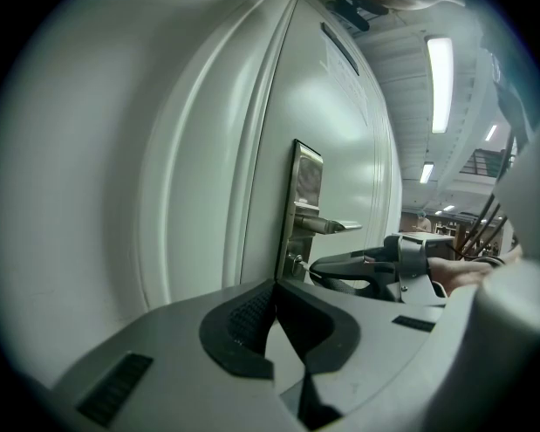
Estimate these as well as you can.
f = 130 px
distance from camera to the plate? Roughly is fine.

203 mm

